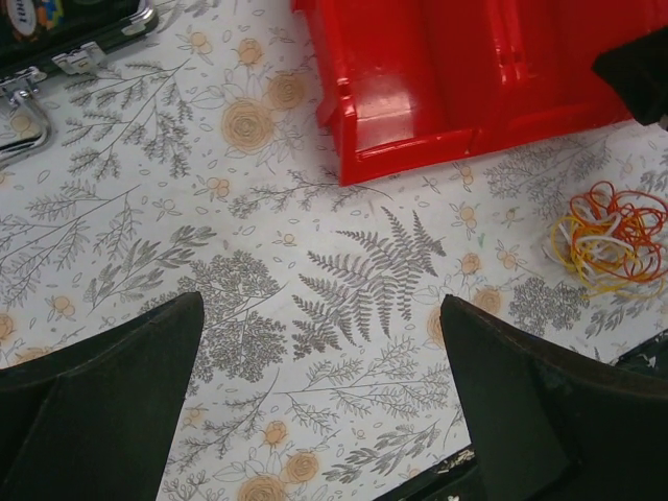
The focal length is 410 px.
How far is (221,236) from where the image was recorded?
0.318m

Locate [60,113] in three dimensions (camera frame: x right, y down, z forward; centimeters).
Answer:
(-19.1, -10.1, 29.0)

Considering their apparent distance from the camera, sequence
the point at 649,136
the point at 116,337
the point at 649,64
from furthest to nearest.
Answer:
the point at 649,136 → the point at 649,64 → the point at 116,337

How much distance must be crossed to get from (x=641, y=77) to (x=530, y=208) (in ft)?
0.401

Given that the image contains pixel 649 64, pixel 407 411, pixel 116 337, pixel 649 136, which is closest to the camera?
pixel 116 337

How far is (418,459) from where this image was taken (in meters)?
0.365

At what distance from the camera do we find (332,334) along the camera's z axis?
341 mm

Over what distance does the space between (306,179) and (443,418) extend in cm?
24.3

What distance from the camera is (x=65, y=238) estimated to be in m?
0.297

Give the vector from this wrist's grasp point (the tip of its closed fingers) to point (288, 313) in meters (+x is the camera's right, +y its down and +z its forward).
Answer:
(-0.029, 0.030, 0.183)

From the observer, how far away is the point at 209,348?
0.323 m

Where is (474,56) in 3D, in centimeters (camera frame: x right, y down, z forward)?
(10.6, -14.0, 28.8)

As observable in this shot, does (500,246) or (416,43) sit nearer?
(416,43)

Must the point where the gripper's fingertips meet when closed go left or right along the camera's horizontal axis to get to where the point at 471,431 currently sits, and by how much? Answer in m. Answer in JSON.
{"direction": "right", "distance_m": 0.044}

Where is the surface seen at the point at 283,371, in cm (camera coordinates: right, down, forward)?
(-3.5, 9.6, 33.5)

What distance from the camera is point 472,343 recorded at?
0.119 m

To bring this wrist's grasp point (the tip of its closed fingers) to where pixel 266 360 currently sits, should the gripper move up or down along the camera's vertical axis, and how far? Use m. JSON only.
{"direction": "down", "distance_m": 0.068}

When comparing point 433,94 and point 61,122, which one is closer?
point 61,122

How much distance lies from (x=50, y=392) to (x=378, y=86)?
1.050ft

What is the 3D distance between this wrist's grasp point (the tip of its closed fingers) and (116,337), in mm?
71

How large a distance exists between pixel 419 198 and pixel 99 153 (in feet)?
0.823

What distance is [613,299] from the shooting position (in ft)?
1.287

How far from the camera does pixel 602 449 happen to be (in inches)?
2.51

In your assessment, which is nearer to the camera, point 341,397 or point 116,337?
point 116,337

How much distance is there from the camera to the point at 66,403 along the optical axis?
0.235ft

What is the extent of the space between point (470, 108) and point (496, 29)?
5.7cm
